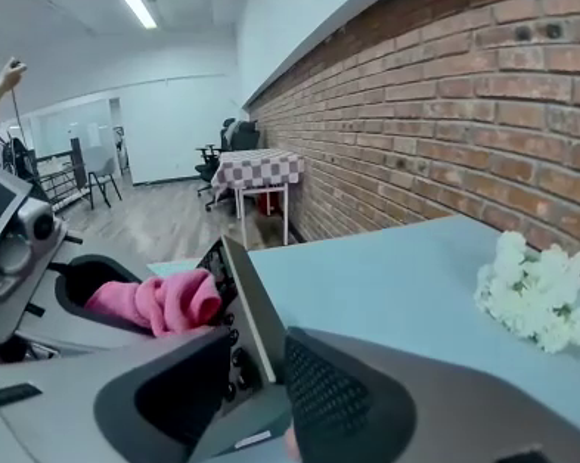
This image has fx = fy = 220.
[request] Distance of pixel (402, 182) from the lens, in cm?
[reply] It's about 71.8 cm away.
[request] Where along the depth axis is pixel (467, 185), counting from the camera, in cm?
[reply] It's about 49.1 cm away.
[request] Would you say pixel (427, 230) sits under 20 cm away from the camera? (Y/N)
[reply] N
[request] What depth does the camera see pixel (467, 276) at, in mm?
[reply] 302 mm from the camera.
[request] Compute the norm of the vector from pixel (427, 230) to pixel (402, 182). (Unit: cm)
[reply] Close to 33.4 cm.
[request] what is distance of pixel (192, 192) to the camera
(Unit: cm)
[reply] Roughly 332.0 cm from the viewpoint.
